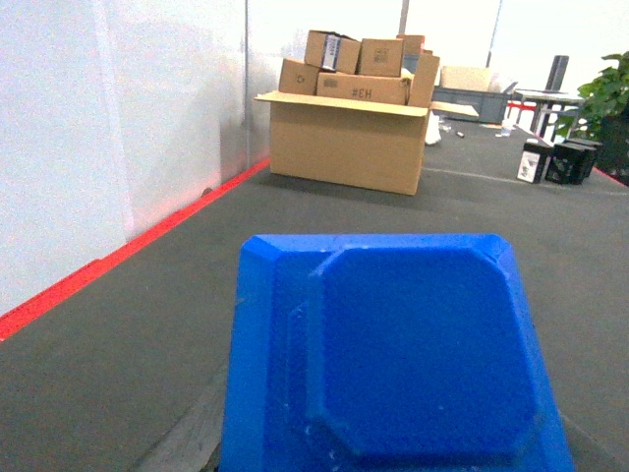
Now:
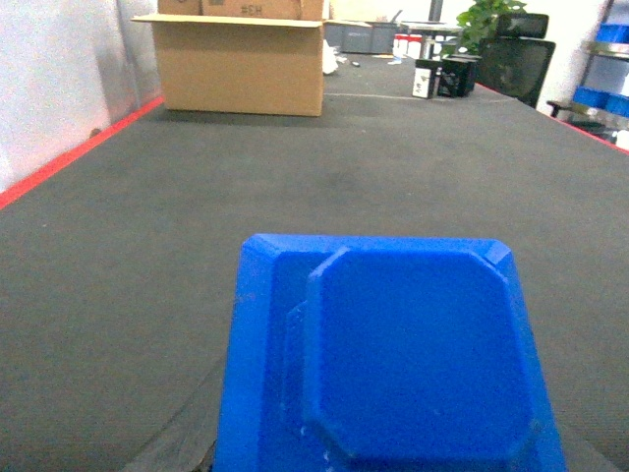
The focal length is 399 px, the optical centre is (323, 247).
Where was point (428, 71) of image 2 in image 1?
[536, 155]
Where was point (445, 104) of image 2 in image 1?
[553, 193]
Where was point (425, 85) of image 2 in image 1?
[532, 169]
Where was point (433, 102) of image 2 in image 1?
[540, 189]
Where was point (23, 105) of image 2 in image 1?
[153, 172]
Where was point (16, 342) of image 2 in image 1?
[98, 413]
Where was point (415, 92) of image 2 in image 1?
[520, 176]
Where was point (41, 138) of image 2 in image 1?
[162, 198]
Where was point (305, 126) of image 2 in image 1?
[397, 205]
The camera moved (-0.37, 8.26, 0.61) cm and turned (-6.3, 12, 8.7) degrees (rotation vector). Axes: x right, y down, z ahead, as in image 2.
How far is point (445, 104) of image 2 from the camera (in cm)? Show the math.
In image 1: (553, 193)
Lens distortion: small
Corrected for the turn = (553, 193) rotated by (6.3, -12, -8.7) degrees = (444, 128)
Disparity in y = 128 - 104 = 24 px
Pixels from centre = 128 - 247 = -119 px
Depth = (focal length * move down - pixels from centre * move ahead) / disparity = (399 * 8.26 - (-119) * 0.61) / 24 = (3295.74 - (-72.59)) / 24 = 3368.33 / 24 = 140.3 cm
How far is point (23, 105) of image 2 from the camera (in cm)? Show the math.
In image 1: (153, 172)
Lens distortion: small
Corrected for the turn = (153, 172) rotated by (6.3, -12, -8.7) degrees = (22, 151)
Disparity in y = 151 - 105 = 46 px
Pixels from centre = 151 - 247 = -96 px
Depth = (focal length * move down - pixels from centre * move ahead) / disparity = (399 * 8.26 - (-96) * 0.61) / 46 = (3295.74 - (-58.56)) / 46 = 3354.3 / 46 = 72.9 cm
